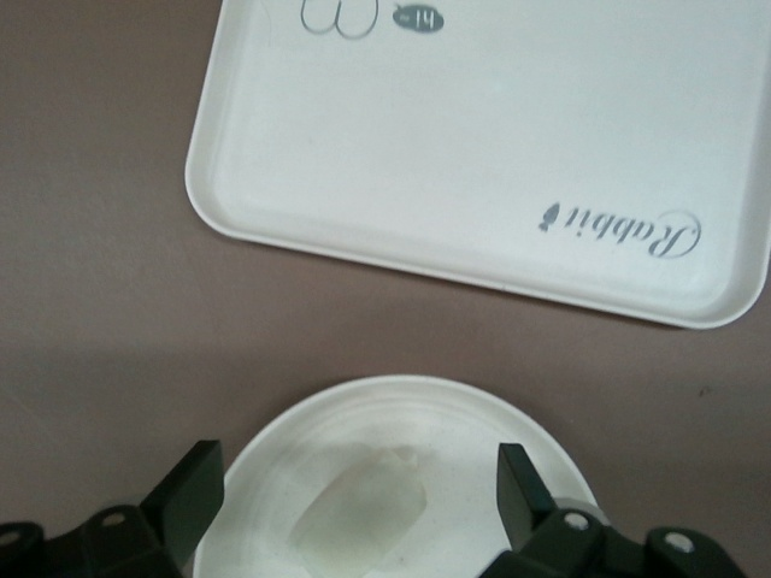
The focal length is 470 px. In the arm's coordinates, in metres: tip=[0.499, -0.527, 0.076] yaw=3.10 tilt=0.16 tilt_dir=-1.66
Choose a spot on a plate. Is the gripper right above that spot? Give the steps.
Plate: at (453, 424)
Where the gripper would land: (367, 431)
Error right in the picture ≈ 0.043 m
Error up in the picture ≈ 0.002 m
Picture right, in the arm's axes = (cos(yaw), sin(yaw)) = (cos(3.10), sin(3.10)) = (-0.999, 0.042)
Picture up, in the arm's axes = (-sin(yaw), cos(yaw)) = (-0.042, -0.999)
Move = error right * picture right + error up * picture up = 0.043 * (-0.999, 0.042) + 0.002 * (-0.042, -0.999) = (-0.043, 0.000) m
Goal = tip + move = (0.499, -0.527) + (-0.043, 0.000) = (0.456, -0.527) m
Distance to move = sqrt((-0.043)^2 + 0.000^2) = 0.043 m
Lined up (within 0.02 m)? 0.043 >= 0.02, so no
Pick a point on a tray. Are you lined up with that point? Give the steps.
Tray: at (547, 149)
Where the gripper would land: (367, 431)
Error right in the picture ≈ 0.097 m
Error up in the picture ≈ 0.143 m
Picture right, in the arm's axes = (cos(yaw), sin(yaw)) = (cos(3.10), sin(3.10)) = (-0.999, 0.042)
Picture up, in the arm's axes = (-sin(yaw), cos(yaw)) = (-0.042, -0.999)
Move = error right * picture right + error up * picture up = 0.097 * (-0.999, 0.042) + 0.143 * (-0.042, -0.999) = (-0.103, -0.139) m
Goal = tip + move = (0.499, -0.527) + (-0.103, -0.139) = (0.396, -0.666) m
Distance to move = sqrt((-0.103)^2 + (-0.139)^2) = 0.173 m
Lined up (within 0.02 m)? 0.173 >= 0.02, so no
